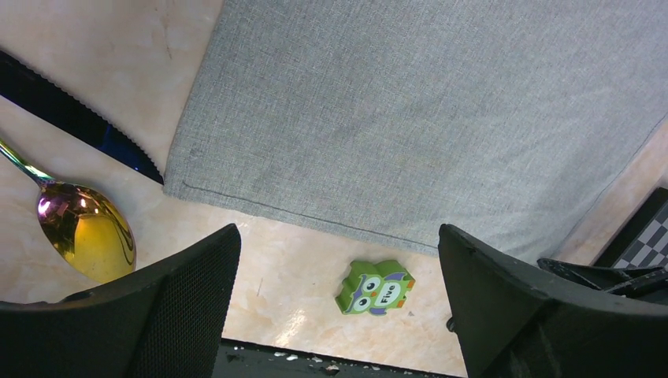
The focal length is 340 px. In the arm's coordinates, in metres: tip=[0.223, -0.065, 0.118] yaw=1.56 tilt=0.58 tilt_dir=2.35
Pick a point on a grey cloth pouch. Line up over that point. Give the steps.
Grey cloth pouch: at (388, 118)
Where the gripper would land: (276, 154)
Error right in the picture ≈ 0.087 m
Error up in the picture ≈ 0.016 m
Picture right, in the arm's axes = (cos(yaw), sin(yaw)) = (cos(1.56), sin(1.56)) = (0.011, 1.000)
Picture up, in the arm's axes = (-sin(yaw), cos(yaw)) = (-1.000, 0.011)
Move = error right × picture right + error up × picture up = 0.087 × (0.011, 1.000) + 0.016 × (-1.000, 0.011) = (-0.015, 0.087) m
Target = tip + move = (0.223, -0.065) + (-0.015, 0.087) = (0.208, 0.022) m
Length of the move = √((-0.015)² + 0.087²) = 0.088 m
Already lined up (within 0.02 m)? 0.088 ≥ 0.02, so no
